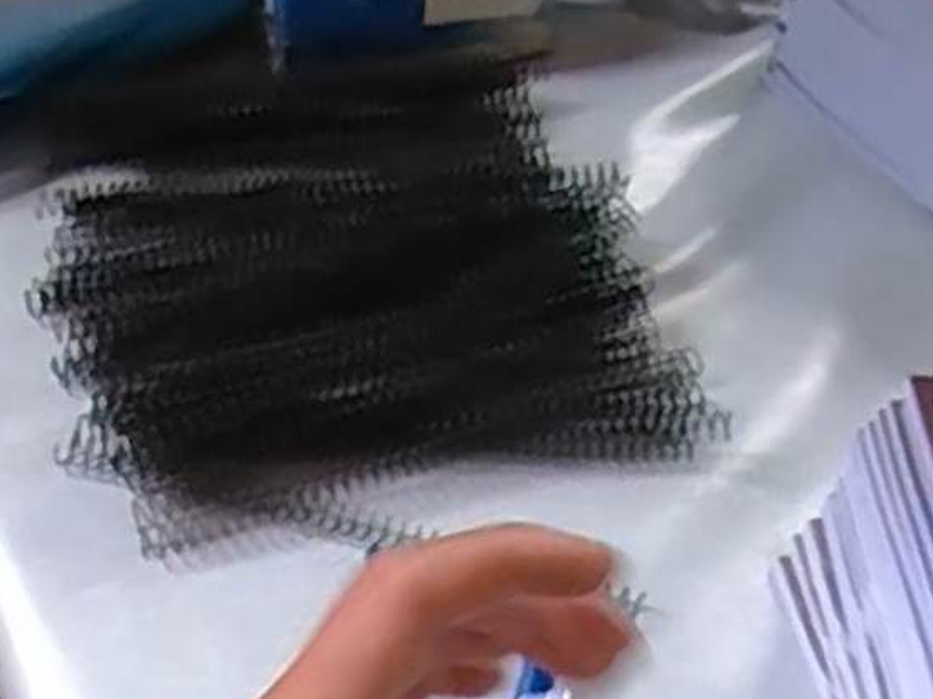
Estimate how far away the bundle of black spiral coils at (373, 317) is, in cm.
55.8
